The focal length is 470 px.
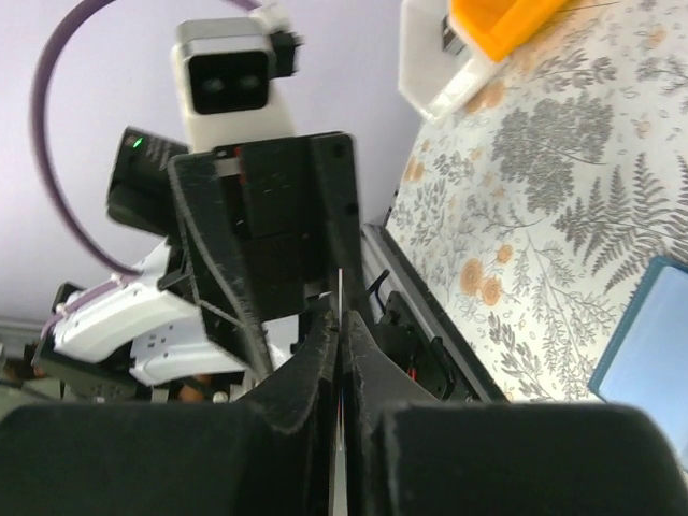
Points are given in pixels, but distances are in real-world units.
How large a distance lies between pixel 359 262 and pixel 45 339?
0.39m

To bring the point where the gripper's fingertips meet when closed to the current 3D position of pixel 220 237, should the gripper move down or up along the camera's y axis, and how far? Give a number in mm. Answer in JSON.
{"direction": "up", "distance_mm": 30}

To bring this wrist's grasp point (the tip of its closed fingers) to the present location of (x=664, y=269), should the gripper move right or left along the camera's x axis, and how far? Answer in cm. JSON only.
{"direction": "right", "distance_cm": 19.6}

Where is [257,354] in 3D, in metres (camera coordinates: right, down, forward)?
(-0.040, 0.044, 0.212)

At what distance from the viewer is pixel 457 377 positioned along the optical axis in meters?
0.48

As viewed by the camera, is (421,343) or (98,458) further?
(421,343)

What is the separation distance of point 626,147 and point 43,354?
54.4 cm

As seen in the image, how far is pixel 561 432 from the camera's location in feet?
0.11

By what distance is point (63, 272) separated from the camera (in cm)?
76.1

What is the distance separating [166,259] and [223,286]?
0.692 ft

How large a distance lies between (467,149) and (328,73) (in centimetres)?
26.7

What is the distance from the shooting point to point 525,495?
1.17 inches

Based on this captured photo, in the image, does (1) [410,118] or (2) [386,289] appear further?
(1) [410,118]

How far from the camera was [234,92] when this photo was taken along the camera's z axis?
23.3cm

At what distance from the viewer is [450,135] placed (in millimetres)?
589

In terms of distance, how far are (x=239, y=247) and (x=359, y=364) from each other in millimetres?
136

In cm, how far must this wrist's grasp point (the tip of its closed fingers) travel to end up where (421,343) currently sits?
41.9

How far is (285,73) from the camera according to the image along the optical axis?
0.785ft

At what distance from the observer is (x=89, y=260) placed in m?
0.76

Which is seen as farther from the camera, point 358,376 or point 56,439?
point 358,376

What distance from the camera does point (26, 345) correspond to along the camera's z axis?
2.564 ft

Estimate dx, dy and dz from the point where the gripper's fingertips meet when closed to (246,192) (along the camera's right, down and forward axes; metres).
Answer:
(-0.049, -0.053, 0.089)

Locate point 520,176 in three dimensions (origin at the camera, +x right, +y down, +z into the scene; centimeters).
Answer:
(16.9, -7.8, 44.5)

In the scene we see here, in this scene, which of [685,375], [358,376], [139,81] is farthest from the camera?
[139,81]

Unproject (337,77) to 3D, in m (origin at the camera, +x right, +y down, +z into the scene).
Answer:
(-0.011, -0.269, 0.697)

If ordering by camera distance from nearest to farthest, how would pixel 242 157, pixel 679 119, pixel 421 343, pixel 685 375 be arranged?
pixel 242 157
pixel 685 375
pixel 679 119
pixel 421 343

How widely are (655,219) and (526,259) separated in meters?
0.12
